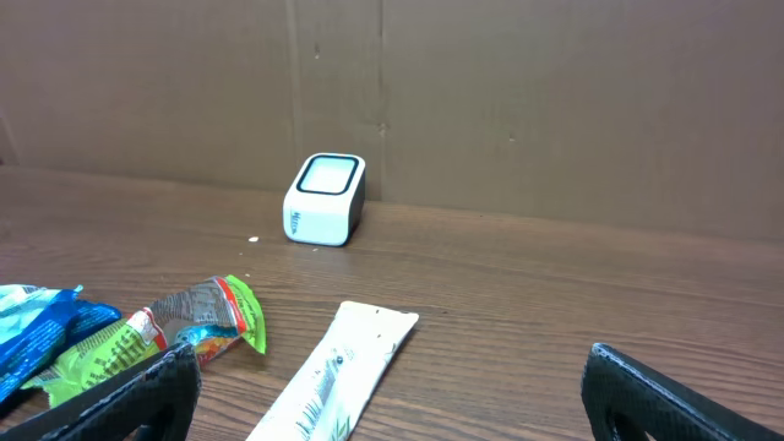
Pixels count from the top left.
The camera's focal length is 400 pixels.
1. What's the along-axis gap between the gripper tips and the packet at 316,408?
10.1 cm
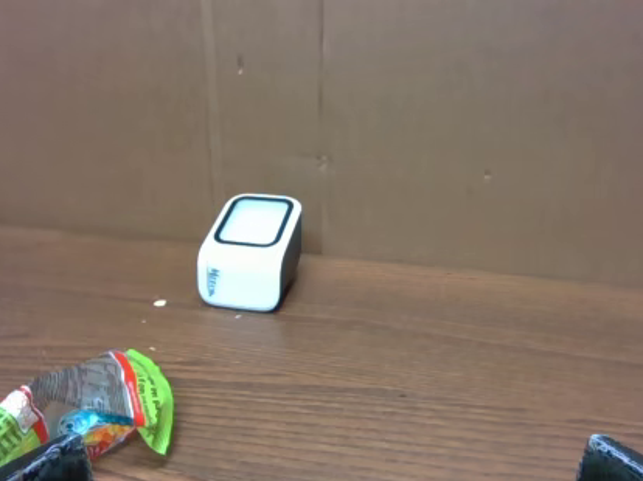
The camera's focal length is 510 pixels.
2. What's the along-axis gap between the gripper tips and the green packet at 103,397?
19.7 cm
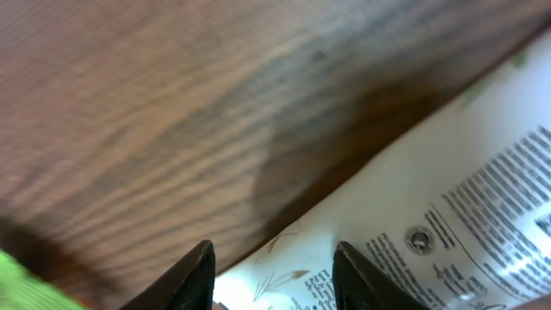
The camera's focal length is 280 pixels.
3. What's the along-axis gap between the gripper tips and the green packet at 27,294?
3.1 cm
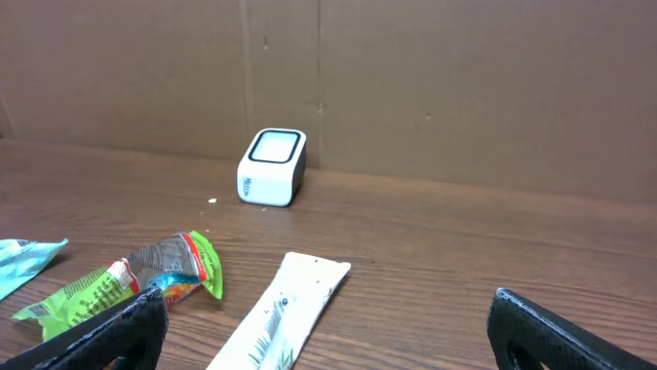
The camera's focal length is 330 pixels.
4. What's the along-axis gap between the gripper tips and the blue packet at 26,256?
22.2 cm
